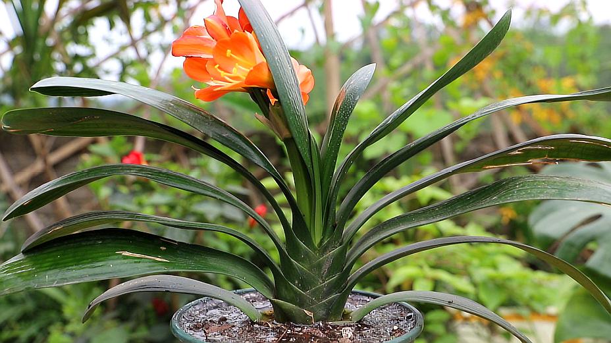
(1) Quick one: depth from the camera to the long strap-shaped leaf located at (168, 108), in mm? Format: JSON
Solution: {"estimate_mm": 670}
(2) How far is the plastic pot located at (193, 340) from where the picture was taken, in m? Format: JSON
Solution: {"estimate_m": 0.645}
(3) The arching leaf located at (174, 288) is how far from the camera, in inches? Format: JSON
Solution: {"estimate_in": 27.0}
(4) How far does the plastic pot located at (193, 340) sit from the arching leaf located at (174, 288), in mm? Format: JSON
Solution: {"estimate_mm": 58}
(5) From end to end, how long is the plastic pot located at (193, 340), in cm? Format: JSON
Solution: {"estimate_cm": 20.7}
